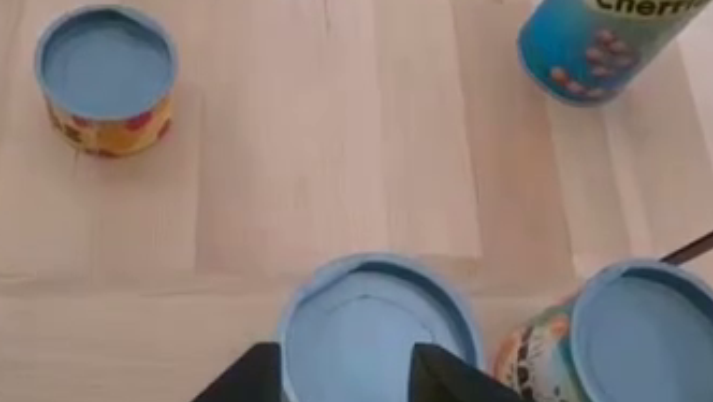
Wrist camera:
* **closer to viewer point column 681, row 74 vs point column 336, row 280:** point column 336, row 280
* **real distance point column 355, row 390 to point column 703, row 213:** 27 cm
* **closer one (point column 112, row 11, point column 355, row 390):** point column 355, row 390
